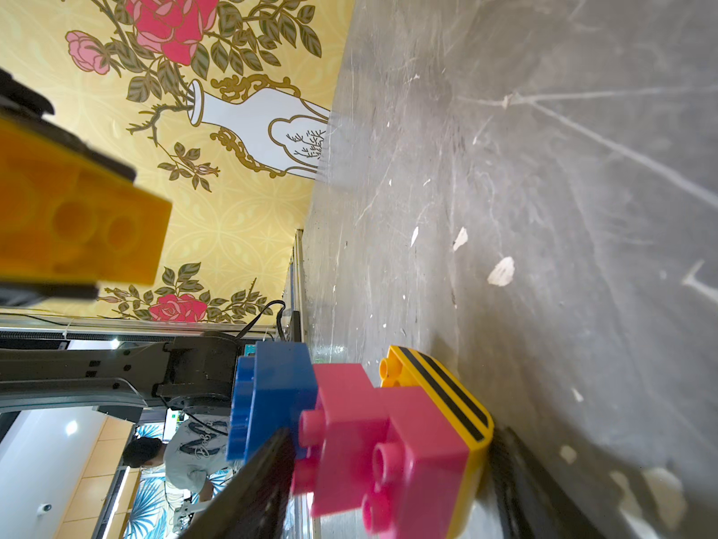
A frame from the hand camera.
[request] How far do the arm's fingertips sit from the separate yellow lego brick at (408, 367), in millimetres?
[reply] 22 millimetres.
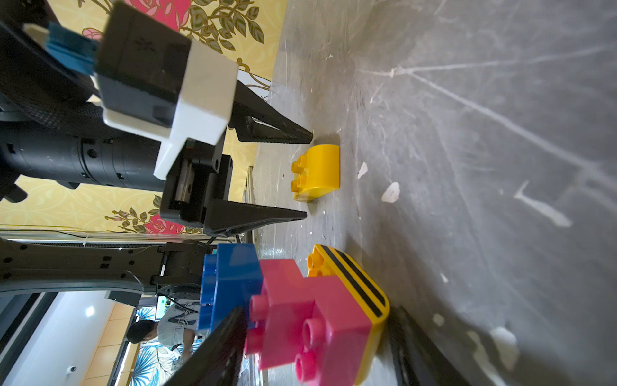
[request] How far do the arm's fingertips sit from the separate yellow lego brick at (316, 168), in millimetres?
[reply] 81 millimetres.
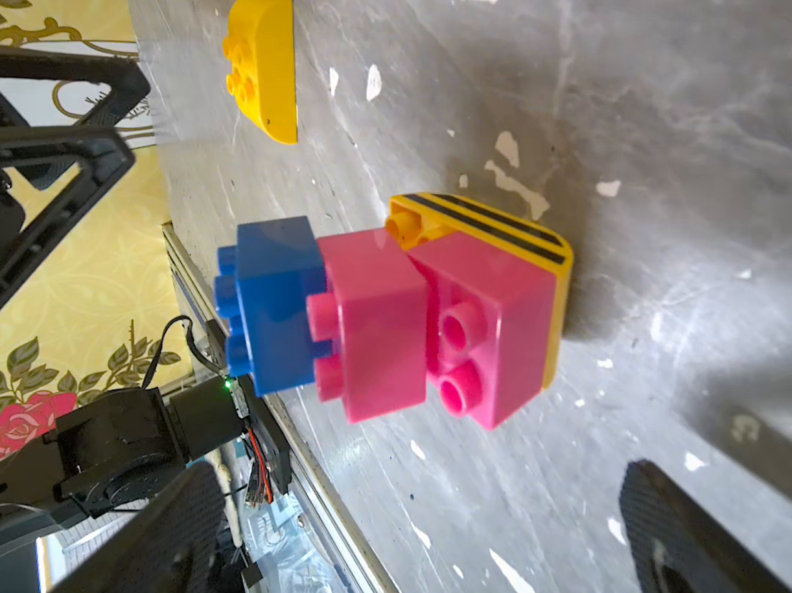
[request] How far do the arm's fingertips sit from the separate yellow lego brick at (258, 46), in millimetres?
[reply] 180 millimetres.
